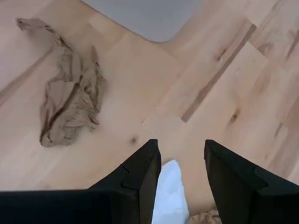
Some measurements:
Q: Figure out the distance from the fingertips to the brown wad near <70, 100>.
[a] 15.8 cm
[b] 30.0 cm
[c] 57.2 cm
[d] 8.3 cm
A: [a] 15.8 cm
Q: What's the offset between my fingertips and the white wad near <169, 193>, per axis of my own frame?
[a] 0.5 cm to the left, 11.2 cm up, 9.4 cm forward
[b] 0.5 cm to the left, 11.2 cm down, 9.4 cm forward
A: [b] 0.5 cm to the left, 11.2 cm down, 9.4 cm forward
